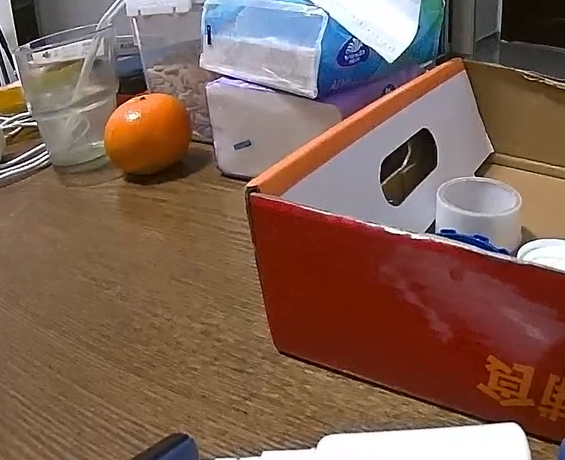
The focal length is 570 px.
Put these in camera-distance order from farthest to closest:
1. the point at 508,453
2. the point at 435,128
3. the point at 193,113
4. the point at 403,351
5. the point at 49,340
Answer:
1. the point at 193,113
2. the point at 435,128
3. the point at 49,340
4. the point at 403,351
5. the point at 508,453

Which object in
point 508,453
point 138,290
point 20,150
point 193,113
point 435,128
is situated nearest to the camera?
point 508,453

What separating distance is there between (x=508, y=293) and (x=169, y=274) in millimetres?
188

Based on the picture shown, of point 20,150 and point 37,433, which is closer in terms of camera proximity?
point 37,433

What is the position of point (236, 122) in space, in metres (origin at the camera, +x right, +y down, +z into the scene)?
(-0.030, -0.069, 0.359)

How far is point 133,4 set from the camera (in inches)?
16.55

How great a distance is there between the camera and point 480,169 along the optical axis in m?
0.36

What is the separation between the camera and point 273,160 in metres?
0.36

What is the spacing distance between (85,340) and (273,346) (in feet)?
0.30

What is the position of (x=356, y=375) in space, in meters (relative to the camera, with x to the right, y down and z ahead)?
(0.027, 0.055, 0.207)

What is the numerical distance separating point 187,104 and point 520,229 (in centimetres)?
28.3

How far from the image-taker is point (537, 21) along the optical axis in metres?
4.02

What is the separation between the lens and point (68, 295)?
0.941 ft

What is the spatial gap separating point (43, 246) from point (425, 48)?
279 millimetres

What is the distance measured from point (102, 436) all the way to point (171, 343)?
2.18 inches

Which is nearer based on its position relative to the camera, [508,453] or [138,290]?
[508,453]

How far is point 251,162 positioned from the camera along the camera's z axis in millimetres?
370

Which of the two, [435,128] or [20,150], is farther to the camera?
[20,150]

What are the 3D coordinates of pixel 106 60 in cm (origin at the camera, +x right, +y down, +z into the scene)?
(-14.2, -13.5, 42.1)

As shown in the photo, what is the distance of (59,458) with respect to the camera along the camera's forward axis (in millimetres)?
192

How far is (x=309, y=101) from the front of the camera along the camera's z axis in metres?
0.32

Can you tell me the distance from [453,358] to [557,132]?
226 mm

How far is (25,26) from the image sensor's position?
395.2cm
